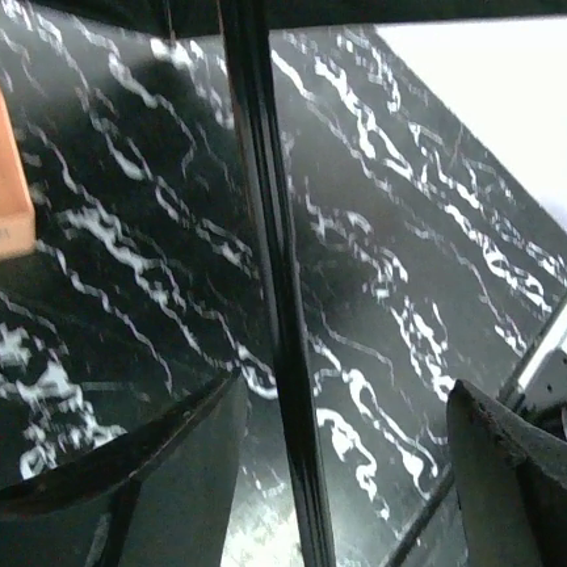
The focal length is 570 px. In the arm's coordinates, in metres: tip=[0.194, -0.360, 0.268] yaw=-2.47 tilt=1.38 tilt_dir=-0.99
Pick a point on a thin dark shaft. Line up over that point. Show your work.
Thin dark shaft: pixel (247, 62)
Where the gripper would land: (166, 515)
Gap right in the image ≈ -0.046 m (as if seen from straight overhead; perspective puts the point's pixel right of the landing spot)
Gap up in the image ≈ 0.045 m
Image right, in the arm's axes = (cos(yaw), sin(yaw)) = (cos(-2.47), sin(-2.47)) = (-0.783, -0.622)
Image up, in the arm's axes = (-sin(yaw), cos(yaw)) = (0.622, -0.783)
Move = gap right × image right + gap up × image up = -0.046 × (-0.783, -0.622) + 0.045 × (0.622, -0.783) = (0.064, -0.007) m
New position = tip + move = (0.194, -0.360) + (0.064, -0.007) = (0.258, -0.367) m
Length of the move = √(0.064² + (-0.007)²) = 0.064 m
Lined up to begin with (within 0.02 m)? 0.064 ≥ 0.02, so no
